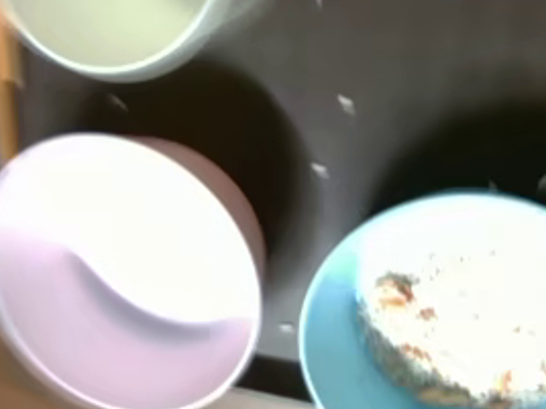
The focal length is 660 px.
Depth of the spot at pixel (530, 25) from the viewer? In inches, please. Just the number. 9
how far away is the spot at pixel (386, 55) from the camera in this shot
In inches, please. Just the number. 10
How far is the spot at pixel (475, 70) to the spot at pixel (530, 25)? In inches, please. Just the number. 1
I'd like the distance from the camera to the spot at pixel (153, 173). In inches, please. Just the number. 11
